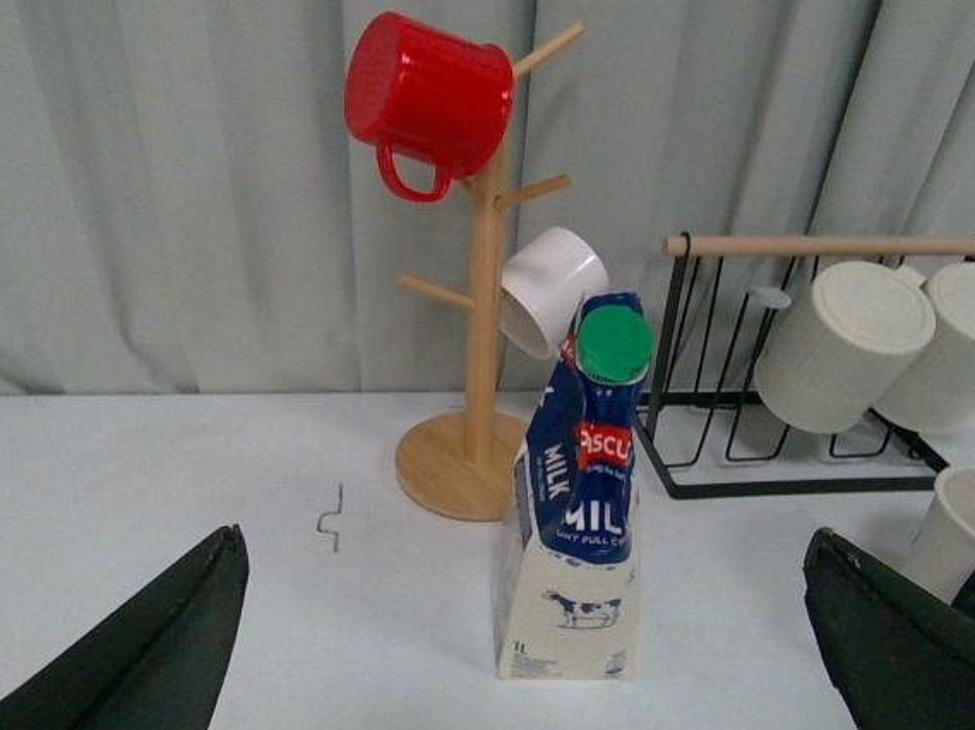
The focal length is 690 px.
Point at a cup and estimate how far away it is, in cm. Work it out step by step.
Location: (429, 95)
Edge pixels: (395, 193), (448, 34)
Span in the image = √((448 - 395)² + (193 - 34)²) = 168 px
Physical span ≈ 8.2 cm
Depth = focal length × physical span / span in the image = 690 × 8.2 / 168 = 33.7 cm
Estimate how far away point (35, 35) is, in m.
0.422
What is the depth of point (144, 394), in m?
0.620
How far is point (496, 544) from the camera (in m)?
0.465
